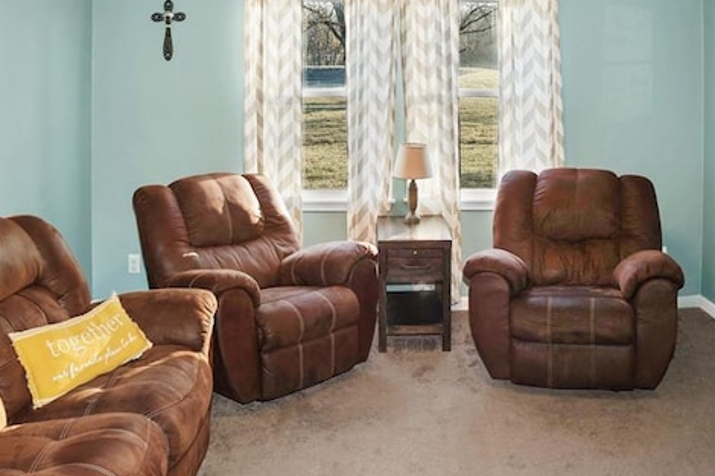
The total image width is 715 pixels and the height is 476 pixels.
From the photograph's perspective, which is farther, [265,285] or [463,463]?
[265,285]

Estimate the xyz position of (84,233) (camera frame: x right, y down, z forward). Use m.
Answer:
(-1.64, -0.03, 6.03)

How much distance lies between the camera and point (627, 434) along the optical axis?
4034 millimetres

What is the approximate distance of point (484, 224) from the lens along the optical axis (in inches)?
244

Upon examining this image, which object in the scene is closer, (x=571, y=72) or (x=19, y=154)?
(x=19, y=154)

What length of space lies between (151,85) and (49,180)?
0.99m

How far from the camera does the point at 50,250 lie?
3730 mm

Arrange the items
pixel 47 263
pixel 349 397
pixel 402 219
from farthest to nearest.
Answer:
pixel 402 219 → pixel 349 397 → pixel 47 263

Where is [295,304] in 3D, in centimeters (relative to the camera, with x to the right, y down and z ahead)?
(-28, 31, 455)

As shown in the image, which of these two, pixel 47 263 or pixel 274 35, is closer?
pixel 47 263

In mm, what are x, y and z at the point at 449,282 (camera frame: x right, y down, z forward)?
(474, 227, 5091)

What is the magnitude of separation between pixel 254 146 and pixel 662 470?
3233 millimetres

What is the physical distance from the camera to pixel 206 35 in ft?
19.8

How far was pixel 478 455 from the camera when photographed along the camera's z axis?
386 centimetres

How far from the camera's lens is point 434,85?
597 cm

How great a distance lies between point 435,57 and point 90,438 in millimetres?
3766

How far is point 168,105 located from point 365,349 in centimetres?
212

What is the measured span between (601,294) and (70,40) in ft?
10.7

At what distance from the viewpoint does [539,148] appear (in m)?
6.00

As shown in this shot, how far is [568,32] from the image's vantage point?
6020 mm

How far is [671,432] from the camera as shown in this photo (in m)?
4.04

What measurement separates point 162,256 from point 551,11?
2.79 metres

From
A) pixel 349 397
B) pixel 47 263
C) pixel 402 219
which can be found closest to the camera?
pixel 47 263
